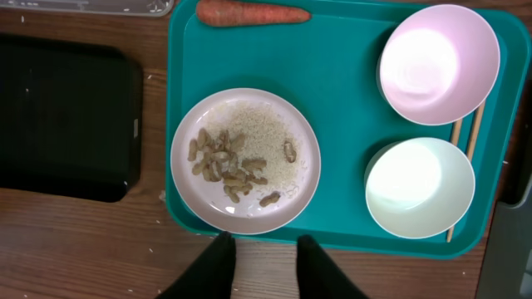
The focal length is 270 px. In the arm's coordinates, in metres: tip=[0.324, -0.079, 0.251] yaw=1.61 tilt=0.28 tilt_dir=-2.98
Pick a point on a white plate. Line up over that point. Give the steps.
White plate: pixel (243, 218)
Spot straight below the gripper: (273, 143)
Error right in the image ~ -0.039 m
Error up in the image ~ -0.105 m
Image right, in the arm's axes = (cos(yaw), sin(yaw)) = (cos(1.61), sin(1.61)) = (-0.039, 0.999)
Image up, in the arm's axes = (-sin(yaw), cos(yaw)) = (-0.999, -0.039)
Move = error right * image right + error up * image up = -0.039 * (-0.039, 0.999) + (-0.105) * (-0.999, -0.039) = (0.106, -0.035) m
New position = tip + move = (0.324, -0.079) + (0.106, -0.035) = (0.430, -0.114) m
Distance to move = sqrt(0.106**2 + (-0.035)**2) = 0.112 m
Already lined up (within 0.02 m)? 0.112 >= 0.02, so no
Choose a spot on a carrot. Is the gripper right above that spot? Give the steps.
Carrot: pixel (220, 12)
Spot straight below the gripper: (273, 143)
Error right in the image ~ -0.059 m
Error up in the image ~ 0.146 m
Image right, in the arm's axes = (cos(yaw), sin(yaw)) = (cos(1.61), sin(1.61)) = (-0.039, 0.999)
Image up, in the arm's axes = (-sin(yaw), cos(yaw)) = (-0.999, -0.039)
Move = error right * image right + error up * image up = -0.059 * (-0.039, 0.999) + 0.146 * (-0.999, -0.039) = (-0.144, -0.065) m
New position = tip + move = (0.324, -0.079) + (-0.144, -0.065) = (0.180, -0.144) m
Distance to move = sqrt((-0.144)**2 + (-0.065)**2) = 0.158 m
Lined up (within 0.02 m)? 0.158 >= 0.02, so no
